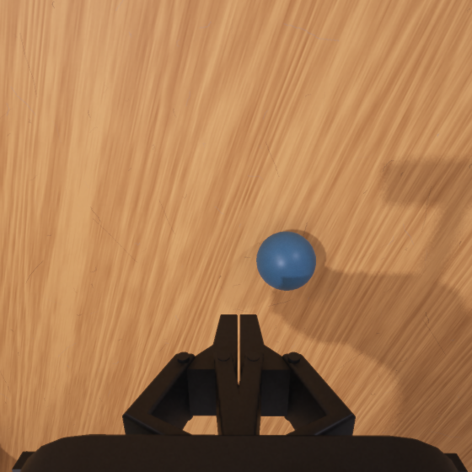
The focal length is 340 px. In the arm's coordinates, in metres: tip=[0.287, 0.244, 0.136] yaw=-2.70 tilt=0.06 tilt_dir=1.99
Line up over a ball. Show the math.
Ball: pixel (286, 260)
Where the gripper would land: (238, 230)
Error right in the picture ≈ 0.032 m
Error up in the picture ≈ -0.004 m
Picture right, in the arm's axes = (cos(yaw), sin(yaw)) = (cos(-2.70), sin(-2.70)) = (-0.904, -0.427)
Picture up, in the arm's axes = (-sin(yaw), cos(yaw)) = (0.427, -0.904)
Move = error right × picture right + error up × picture up = 0.032 × (-0.904, -0.427) + (-0.004) × (0.427, -0.904) = (-0.031, -0.010) m
New position = tip + move = (0.287, 0.244) + (-0.031, -0.010) = (0.256, 0.234) m
Distance to move = √((-0.031)² + (-0.010)²) = 0.033 m
Already lined up (within 0.02 m)? 0.033 ≥ 0.02, so no
